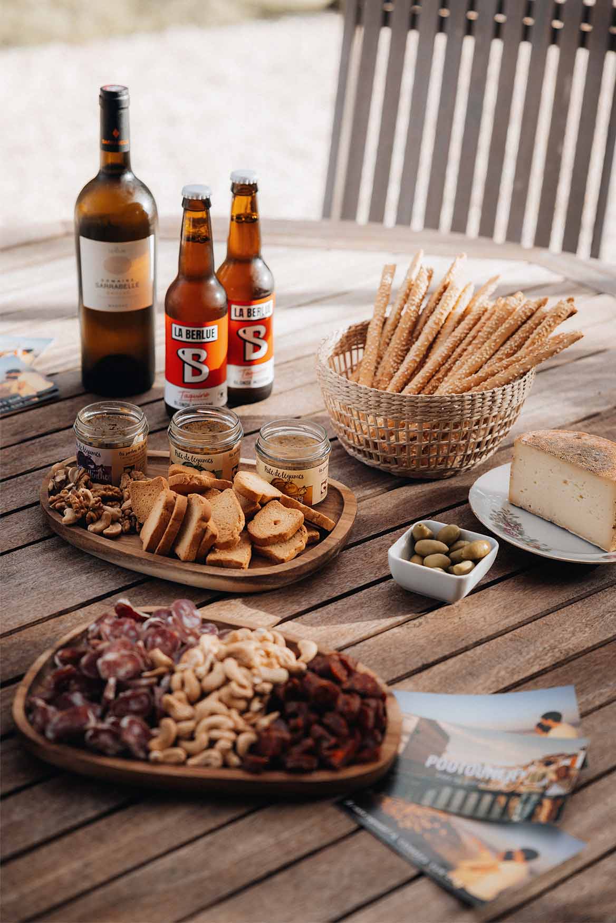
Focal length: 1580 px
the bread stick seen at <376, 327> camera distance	1.62 m
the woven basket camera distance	1.49 m
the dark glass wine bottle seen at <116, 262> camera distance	1.57 m
